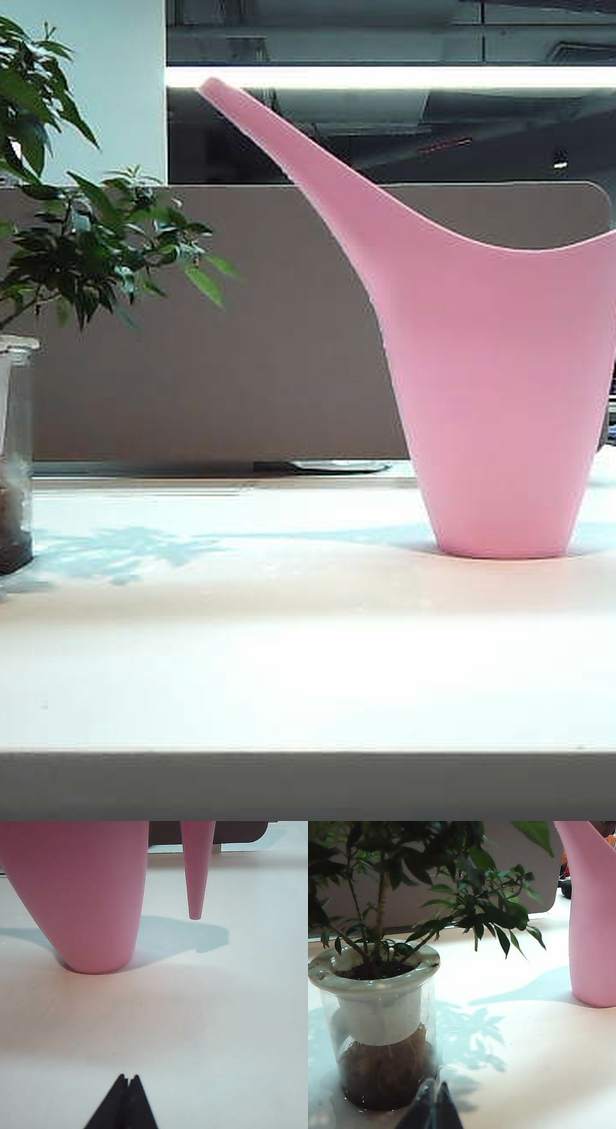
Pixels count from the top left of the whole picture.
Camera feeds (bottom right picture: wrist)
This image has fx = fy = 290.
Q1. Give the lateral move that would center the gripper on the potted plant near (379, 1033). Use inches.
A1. 2.6 inches left

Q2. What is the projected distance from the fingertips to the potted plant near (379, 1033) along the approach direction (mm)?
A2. approximately 128 millimeters

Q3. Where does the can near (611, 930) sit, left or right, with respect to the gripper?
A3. right

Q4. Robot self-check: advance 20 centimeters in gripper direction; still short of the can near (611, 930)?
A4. yes

